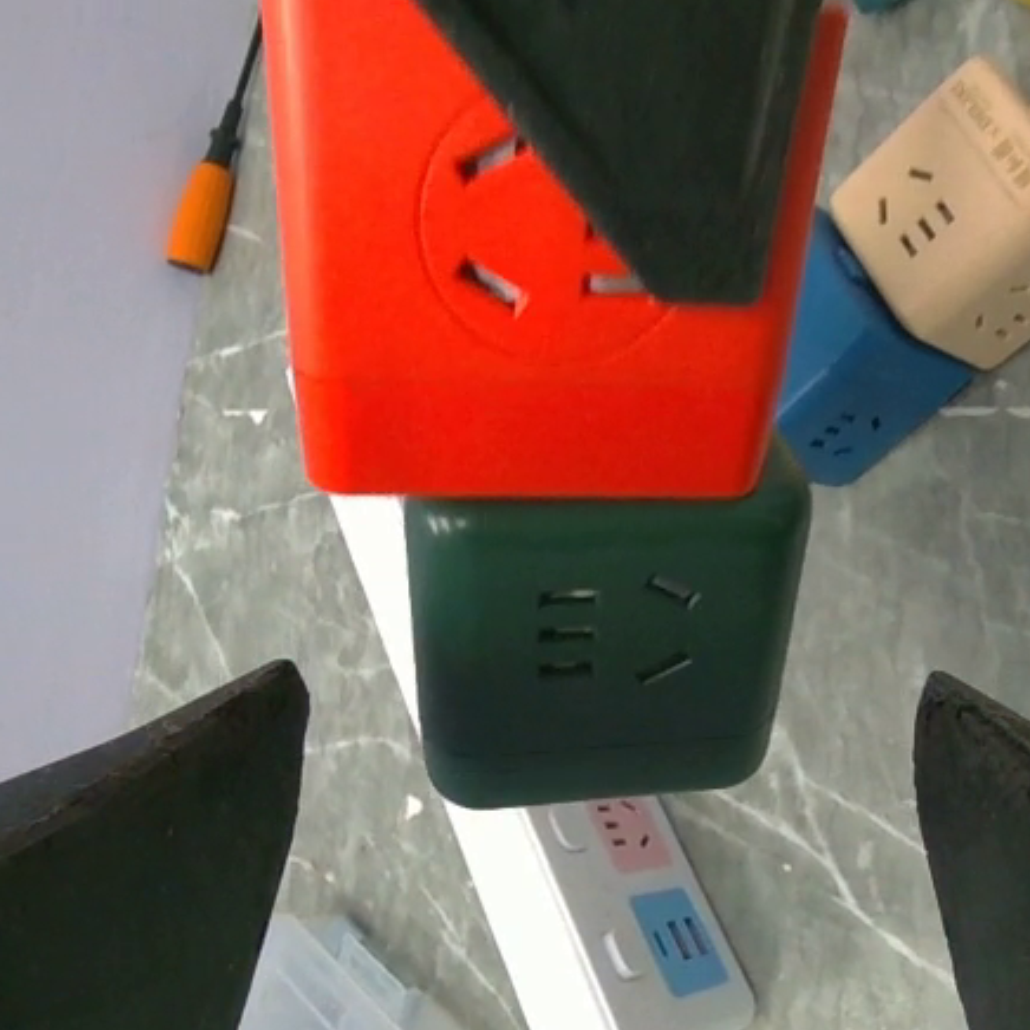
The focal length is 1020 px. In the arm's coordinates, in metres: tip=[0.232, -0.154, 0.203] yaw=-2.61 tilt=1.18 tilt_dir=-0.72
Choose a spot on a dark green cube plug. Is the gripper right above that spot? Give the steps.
Dark green cube plug: at (601, 610)
Where the gripper would land: (609, 688)
Offset right in the image ~ 0.006 m
Offset up in the image ~ 0.009 m
Image right, in the arm's axes = (cos(yaw), sin(yaw)) = (cos(-2.61), sin(-2.61)) = (-0.862, -0.507)
Image up, in the arm's axes = (-sin(yaw), cos(yaw)) = (0.507, -0.862)
Move = offset right * image right + offset up * image up = 0.006 * (-0.862, -0.507) + 0.009 * (0.507, -0.862) = (-0.001, -0.011) m
New position = tip + move = (0.232, -0.154) + (-0.001, -0.011) = (0.231, -0.165) m
Length of the move = sqrt((-0.001)**2 + (-0.011)**2) = 0.011 m
Lined up (within 0.02 m)? 0.011 < 0.02, so yes
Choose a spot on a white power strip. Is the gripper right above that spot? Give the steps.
White power strip: at (601, 922)
Where the gripper would land: (609, 688)
Offset right in the image ~ -0.112 m
Offset up in the image ~ -0.058 m
Image right, in the arm's axes = (cos(yaw), sin(yaw)) = (cos(-2.61), sin(-2.61)) = (-0.862, -0.507)
Image up, in the arm's axes = (-sin(yaw), cos(yaw)) = (0.507, -0.862)
Move = offset right * image right + offset up * image up = -0.112 * (-0.862, -0.507) + (-0.058) * (0.507, -0.862) = (0.067, 0.107) m
New position = tip + move = (0.232, -0.154) + (0.067, 0.107) = (0.299, -0.047) m
Length of the move = sqrt(0.067**2 + 0.107**2) = 0.126 m
Lined up (within 0.02 m)? 0.126 >= 0.02, so no
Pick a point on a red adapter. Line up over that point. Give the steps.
Red adapter: at (504, 379)
Where the gripper would land: (609, 688)
Offset right in the image ~ 0.015 m (measured parallel to the ground, though from here the point appears left of the landing spot)
Offset up in the image ~ 0.033 m
Image right, in the arm's axes = (cos(yaw), sin(yaw)) = (cos(-2.61), sin(-2.61)) = (-0.862, -0.507)
Image up, in the arm's axes = (-sin(yaw), cos(yaw)) = (0.507, -0.862)
Move = offset right * image right + offset up * image up = 0.015 * (-0.862, -0.507) + 0.033 * (0.507, -0.862) = (0.004, -0.036) m
New position = tip + move = (0.232, -0.154) + (0.004, -0.036) = (0.236, -0.190) m
Length of the move = sqrt(0.004**2 + (-0.036)**2) = 0.036 m
Lined up before the move (within 0.02 m)? 0.036 >= 0.02, so no
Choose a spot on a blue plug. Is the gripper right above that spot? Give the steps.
Blue plug: at (865, 386)
Where the gripper would land: (609, 688)
Offset right in the image ~ -0.026 m (measured parallel to the ground, though from here the point appears right of the landing spot)
Offset up in the image ~ 0.095 m
Image right, in the arm's axes = (cos(yaw), sin(yaw)) = (cos(-2.61), sin(-2.61)) = (-0.862, -0.507)
Image up, in the arm's axes = (-sin(yaw), cos(yaw)) = (0.507, -0.862)
Move = offset right * image right + offset up * image up = -0.026 * (-0.862, -0.507) + 0.095 * (0.507, -0.862) = (0.071, -0.069) m
New position = tip + move = (0.232, -0.154) + (0.071, -0.069) = (0.303, -0.223) m
Length of the move = sqrt(0.071**2 + (-0.069)**2) = 0.099 m
Lined up (within 0.02 m)? 0.099 >= 0.02, so no
